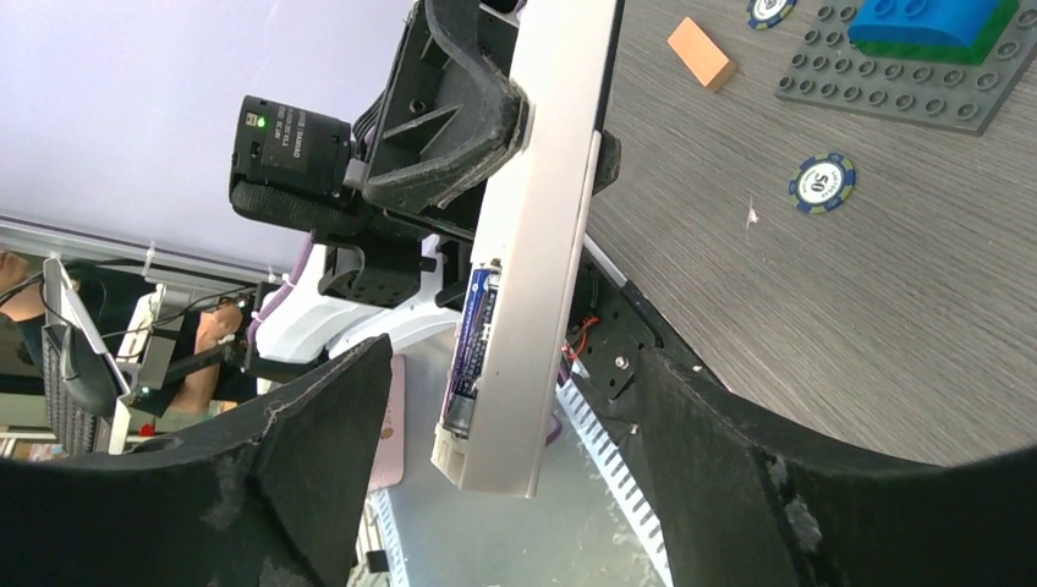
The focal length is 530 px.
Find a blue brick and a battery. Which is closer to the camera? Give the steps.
Blue brick: pixel (883, 25), depth ≈ 28.0 cm
Battery: pixel (484, 284), depth ≈ 14.6 cm
Depths: 14.6 < 28.0
Closer to the camera: battery
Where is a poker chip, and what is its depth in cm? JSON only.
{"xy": [822, 184], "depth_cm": 33.4}
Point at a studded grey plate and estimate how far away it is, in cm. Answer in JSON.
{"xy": [944, 97], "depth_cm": 28.4}
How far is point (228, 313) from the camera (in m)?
0.69
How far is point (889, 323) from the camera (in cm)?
29.2
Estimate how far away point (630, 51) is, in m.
0.51
